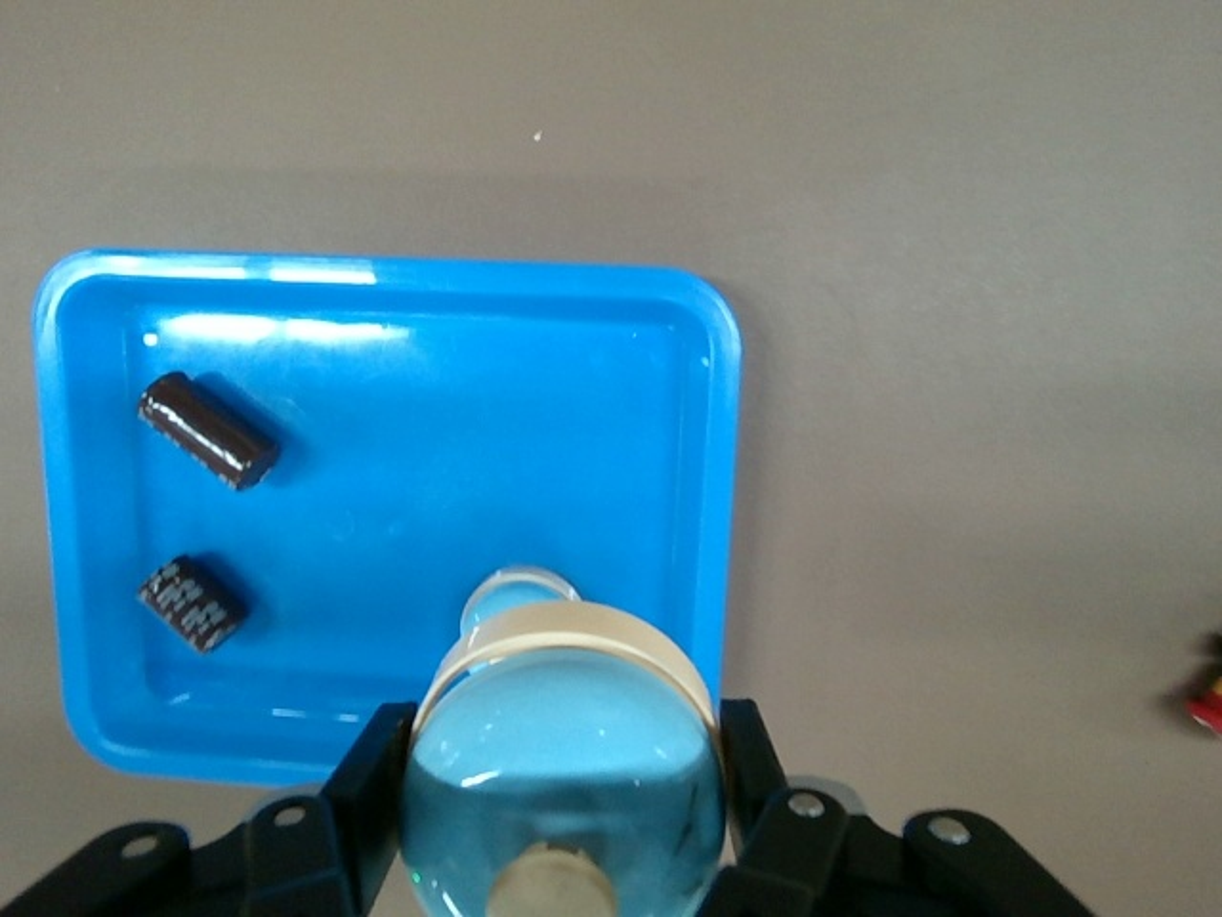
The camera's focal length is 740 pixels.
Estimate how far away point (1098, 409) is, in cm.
34.8
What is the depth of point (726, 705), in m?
0.150
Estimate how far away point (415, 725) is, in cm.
13.5
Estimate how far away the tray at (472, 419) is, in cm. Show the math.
True span ≈ 32.9 cm
Edge pixels: (49, 514), (729, 529)
Span in the image = √((729 − 49)² + (529 − 514)²) = 680 px
Distance = focal length × true span ÷ span in the image = 740 × 32.9 ÷ 680 = 35.8 cm
